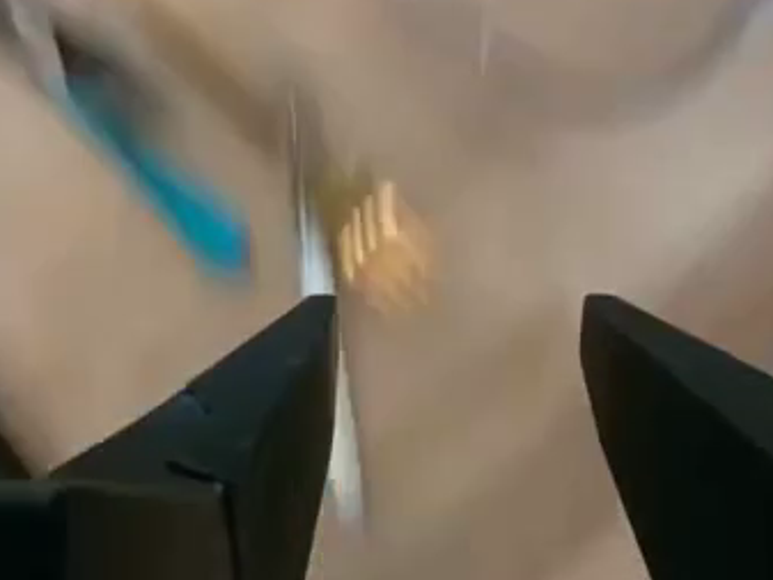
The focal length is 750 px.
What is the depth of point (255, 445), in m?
0.063
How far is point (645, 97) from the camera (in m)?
0.253
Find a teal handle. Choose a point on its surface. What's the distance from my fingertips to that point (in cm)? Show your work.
Where the fingertips would meet: pixel (470, 330), depth ≈ 11.0 cm
Teal handle: pixel (205, 221), depth ≈ 25.0 cm
Ahead = object depth - fingertip depth = 25.0 - 11.0 = 14.0 cm
Right of the fingertips ≈ -7.6 cm
Down from the fingertips ≈ -1.2 cm
Distance = √(ahead² + right² + down²) = √(14.0² + (-7.6)² + (-1.2)²) = 16.0 cm
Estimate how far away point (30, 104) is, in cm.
25.3
